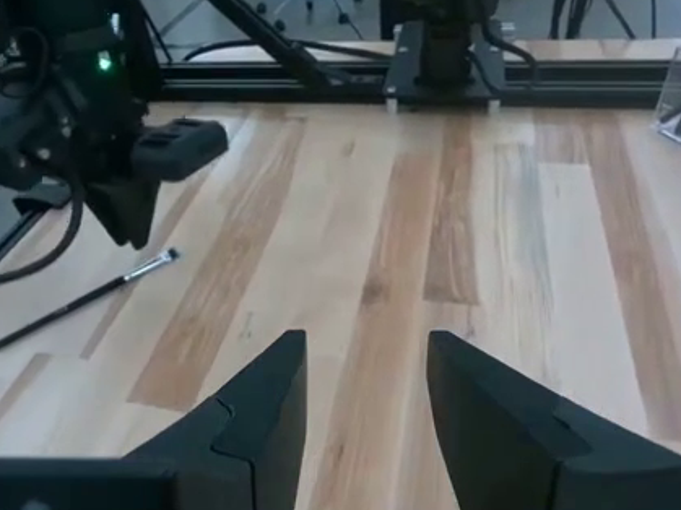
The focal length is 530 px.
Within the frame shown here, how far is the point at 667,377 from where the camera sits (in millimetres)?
318

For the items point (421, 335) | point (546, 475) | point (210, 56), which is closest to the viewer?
point (546, 475)

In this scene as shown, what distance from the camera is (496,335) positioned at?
350 mm

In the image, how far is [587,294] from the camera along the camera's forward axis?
37.0 cm

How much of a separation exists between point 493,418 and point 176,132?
0.906 feet

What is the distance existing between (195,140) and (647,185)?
0.37 meters

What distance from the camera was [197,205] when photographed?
47.8 centimetres

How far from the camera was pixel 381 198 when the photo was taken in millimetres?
467

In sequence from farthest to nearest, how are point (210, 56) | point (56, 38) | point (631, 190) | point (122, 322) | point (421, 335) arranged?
point (210, 56) → point (631, 190) → point (122, 322) → point (421, 335) → point (56, 38)

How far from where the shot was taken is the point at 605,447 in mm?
62

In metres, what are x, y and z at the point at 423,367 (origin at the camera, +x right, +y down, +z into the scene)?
(0.052, 0.071, 0.335)

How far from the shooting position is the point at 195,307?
386 mm

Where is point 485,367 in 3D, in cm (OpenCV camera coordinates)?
(2.4, 1.9, 8.8)

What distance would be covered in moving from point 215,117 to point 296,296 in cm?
30.6

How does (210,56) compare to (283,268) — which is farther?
(210,56)

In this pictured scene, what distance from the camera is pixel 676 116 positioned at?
0.49 m

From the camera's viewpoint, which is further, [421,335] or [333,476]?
[421,335]

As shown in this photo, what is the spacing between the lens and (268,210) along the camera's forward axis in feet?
1.53

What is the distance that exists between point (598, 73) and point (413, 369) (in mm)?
422

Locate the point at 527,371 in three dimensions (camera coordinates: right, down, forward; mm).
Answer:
(114, 71, 328)

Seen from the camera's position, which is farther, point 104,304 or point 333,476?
point 104,304

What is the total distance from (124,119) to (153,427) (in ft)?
0.63

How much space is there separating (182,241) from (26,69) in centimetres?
18.7
